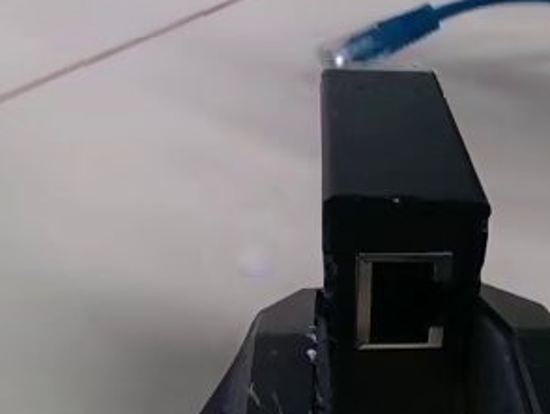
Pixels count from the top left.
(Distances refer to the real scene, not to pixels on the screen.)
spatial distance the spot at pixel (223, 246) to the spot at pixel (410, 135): 7 cm
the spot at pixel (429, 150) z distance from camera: 9 cm
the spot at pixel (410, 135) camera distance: 10 cm
